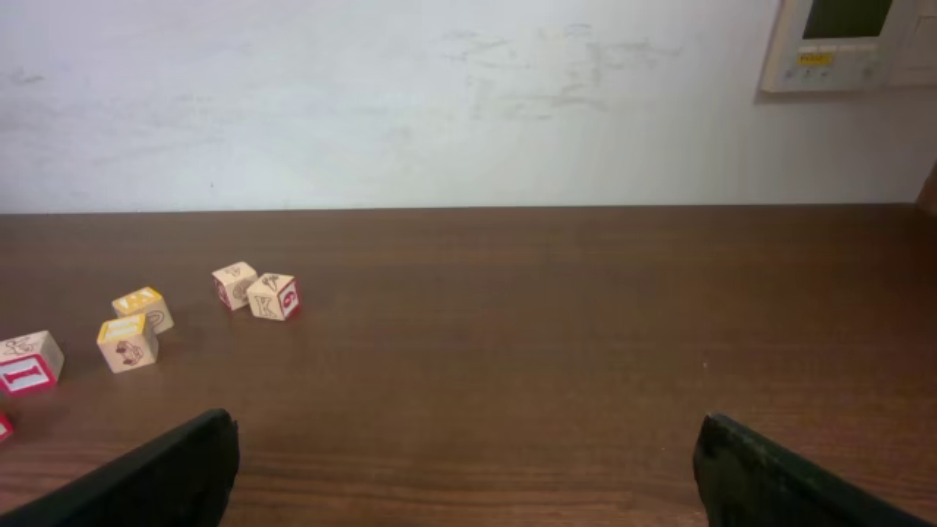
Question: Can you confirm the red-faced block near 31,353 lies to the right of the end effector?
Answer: No

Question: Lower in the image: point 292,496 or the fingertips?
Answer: Point 292,496

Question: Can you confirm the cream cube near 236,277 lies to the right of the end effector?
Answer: No

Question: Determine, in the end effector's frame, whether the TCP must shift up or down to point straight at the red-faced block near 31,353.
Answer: Down

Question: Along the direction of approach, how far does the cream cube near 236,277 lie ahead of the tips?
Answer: 31.1 cm

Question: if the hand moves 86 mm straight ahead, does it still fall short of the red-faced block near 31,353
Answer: Yes

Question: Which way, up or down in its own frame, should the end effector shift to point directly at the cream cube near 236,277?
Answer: Down

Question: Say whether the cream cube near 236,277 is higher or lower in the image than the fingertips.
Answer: Higher

